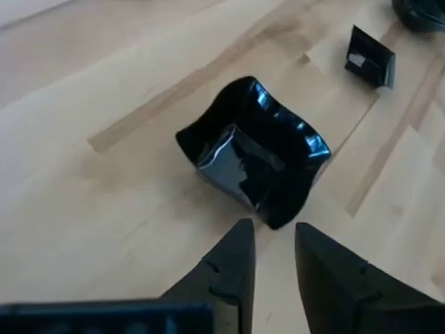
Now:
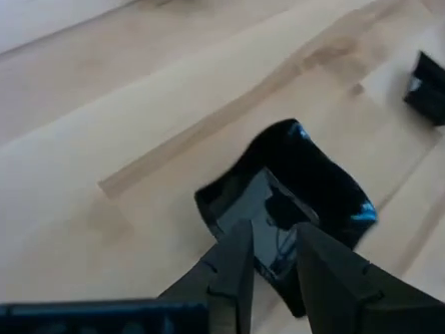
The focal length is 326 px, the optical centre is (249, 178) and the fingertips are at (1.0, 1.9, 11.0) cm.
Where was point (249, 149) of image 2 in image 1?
[217, 99]
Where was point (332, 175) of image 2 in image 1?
[289, 122]
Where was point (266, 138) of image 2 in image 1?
[230, 92]
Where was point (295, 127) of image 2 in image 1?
[254, 84]
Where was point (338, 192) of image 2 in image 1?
[295, 135]
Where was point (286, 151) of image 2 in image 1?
[248, 107]
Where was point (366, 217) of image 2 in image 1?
[321, 153]
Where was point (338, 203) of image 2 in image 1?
[296, 145]
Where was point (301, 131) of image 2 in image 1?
[259, 87]
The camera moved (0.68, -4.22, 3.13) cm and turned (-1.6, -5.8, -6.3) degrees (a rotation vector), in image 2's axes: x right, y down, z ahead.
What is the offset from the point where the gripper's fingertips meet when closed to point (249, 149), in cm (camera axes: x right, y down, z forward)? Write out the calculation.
Match in image 1: (217, 99)
Lens distortion: small
Corrected for the turn = (217, 99) rotated by (1.6, 5.8, 6.3) degrees = (259, 88)
Disparity in y = 88 - 149 = -61 px
Pixels from centre = 88 - 178 = -90 px
Depth = (focal length · move down - pixels from centre · move ahead) / disparity = (326 · (-4.22) - (-90) · 3.13) / (-61) = (-1375.72 - (-281.7)) / (-61) = -1094.02 / (-61) = 17.9 cm
Right of the camera = (x - centre x) · depth / focal length = (249 - 249) · 17.9 / 326 = 0.0 cm
Down from the camera = (y - centre y) · depth / focal length = (149 - 178) · 17.9 / 326 = -1.6 cm
From the fingertips = (right, down, depth) - fingertips = (0.0, -1.6, 17.9) - (1.0, 1.9, 11.0) = (-1.0, -3.5, 6.9) cm
Between the fingers? no
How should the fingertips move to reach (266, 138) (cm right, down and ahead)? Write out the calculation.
Match in image 1: (230, 92)
Lens distortion: small
Corrected for the turn = (230, 92) rotated by (1.6, 5.8, 6.3) degrees = (273, 82)
Disparity in y = 82 - 138 = -56 px
Pixels from centre = 82 - 178 = -96 px
Depth = (focal length · move down - pixels from centre · move ahead) / disparity = (326 · (-4.22) - (-96) · 3.13) / (-56) = (-1375.72 - (-300.48)) / (-56) = -1075.24 / (-56) = 19.2 cm
Right of the camera = (x - centre x) · depth / focal length = (266 - 249) · 19.2 / 326 = 1.0 cm
Down from the camera = (y - centre y) · depth / focal length = (138 - 178) · 19.2 / 326 = -2.4 cm
From the fingertips = (right, down, depth) - fingertips = (1.0, -2.4, 19.2) - (1.0, 1.9, 11.0) = (0.0, -4.3, 8.2) cm
Between the fingers? no
